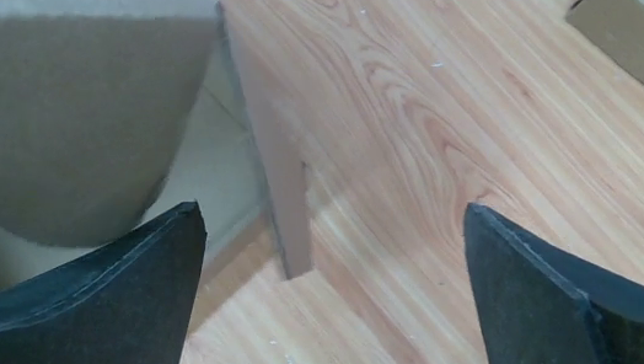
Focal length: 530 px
- farther object (the spot at (270, 224) | the spot at (613, 306)): The spot at (270, 224).
- the spot at (639, 27) camera depth: 32.7 cm.
- the spot at (446, 242) distance from lens: 33.6 cm.
- viewer distance to the spot at (196, 133): 35.0 cm.
- distance from camera to the spot at (348, 255): 33.5 cm.
- camera range to the spot at (374, 145): 34.8 cm.
- the spot at (613, 306)–the spot at (446, 242) distance: 26.4 cm.
- 3D dist the spot at (348, 255) to the spot at (374, 145): 7.3 cm.
